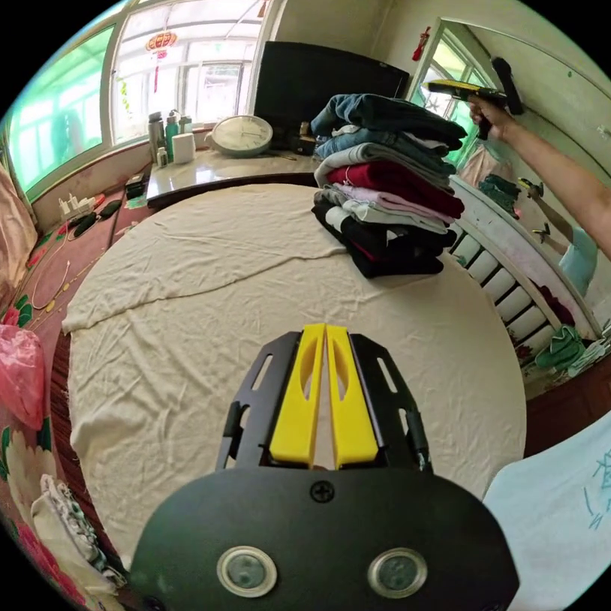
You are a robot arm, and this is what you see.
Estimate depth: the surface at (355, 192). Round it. ~43 cm
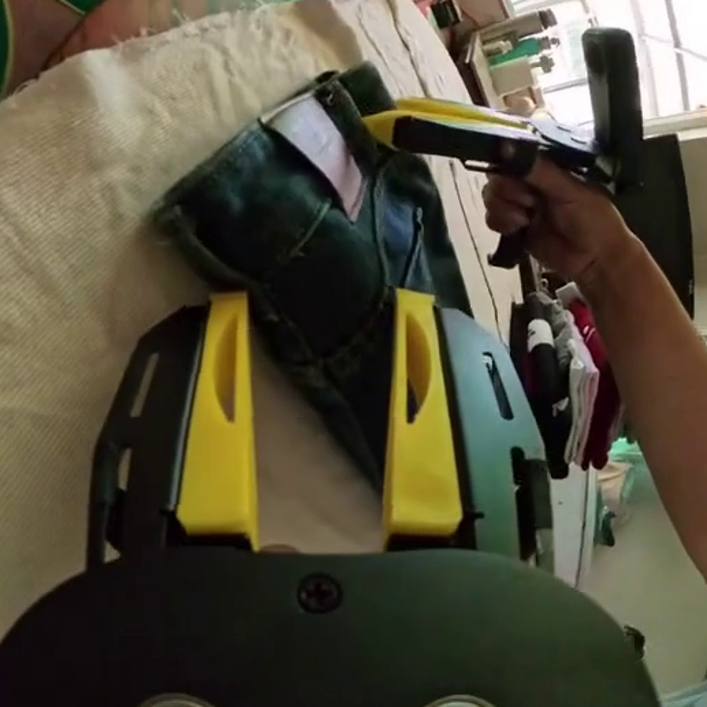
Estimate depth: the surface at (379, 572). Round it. ~5 cm
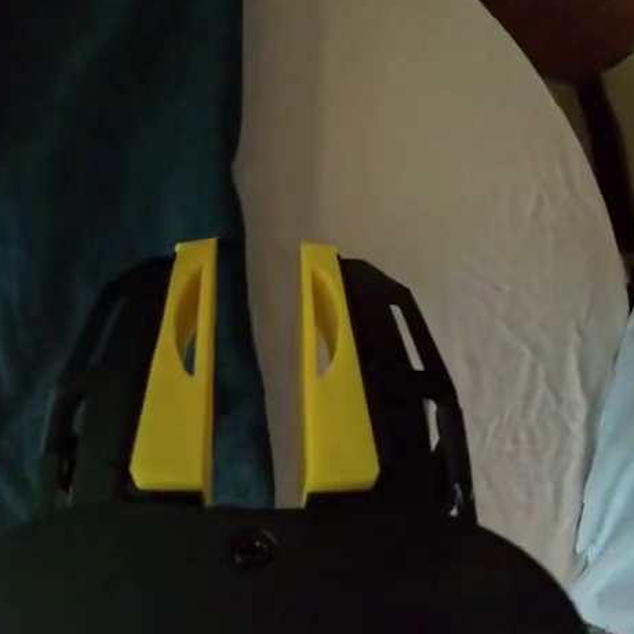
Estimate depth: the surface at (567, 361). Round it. ~26 cm
